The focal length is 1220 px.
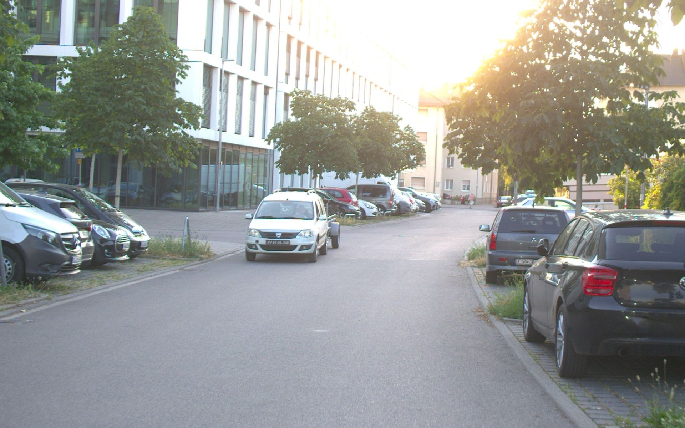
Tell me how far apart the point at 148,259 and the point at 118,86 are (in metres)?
4.07

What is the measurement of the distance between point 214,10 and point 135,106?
90.5 ft

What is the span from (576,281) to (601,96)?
5361mm

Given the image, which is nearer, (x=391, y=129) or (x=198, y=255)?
(x=198, y=255)

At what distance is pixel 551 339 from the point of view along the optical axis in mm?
12763

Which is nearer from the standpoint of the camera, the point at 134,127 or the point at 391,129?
the point at 134,127

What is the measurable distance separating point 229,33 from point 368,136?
8519 millimetres

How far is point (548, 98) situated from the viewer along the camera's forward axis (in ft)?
54.0

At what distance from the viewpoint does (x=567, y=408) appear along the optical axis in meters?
9.08

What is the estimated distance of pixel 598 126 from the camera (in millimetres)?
15890

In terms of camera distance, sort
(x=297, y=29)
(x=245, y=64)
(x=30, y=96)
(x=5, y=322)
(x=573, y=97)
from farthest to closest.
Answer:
1. (x=297, y=29)
2. (x=245, y=64)
3. (x=30, y=96)
4. (x=573, y=97)
5. (x=5, y=322)

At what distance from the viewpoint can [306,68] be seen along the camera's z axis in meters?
73.0

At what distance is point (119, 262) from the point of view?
927 inches

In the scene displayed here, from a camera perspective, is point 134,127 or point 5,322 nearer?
point 5,322

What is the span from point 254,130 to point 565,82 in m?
47.0

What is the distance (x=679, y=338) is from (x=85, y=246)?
37.2ft

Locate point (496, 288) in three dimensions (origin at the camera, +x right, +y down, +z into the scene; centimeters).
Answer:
(277, 140, 2170)

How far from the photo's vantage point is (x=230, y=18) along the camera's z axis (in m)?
57.4

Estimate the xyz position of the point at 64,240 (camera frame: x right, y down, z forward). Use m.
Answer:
(-4.09, 0.46, 18.17)

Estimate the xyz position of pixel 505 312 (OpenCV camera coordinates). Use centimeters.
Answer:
(218, 136, 1617)

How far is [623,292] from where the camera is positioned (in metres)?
9.69

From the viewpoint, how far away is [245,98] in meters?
60.3

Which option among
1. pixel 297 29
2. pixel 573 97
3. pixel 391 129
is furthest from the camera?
pixel 297 29
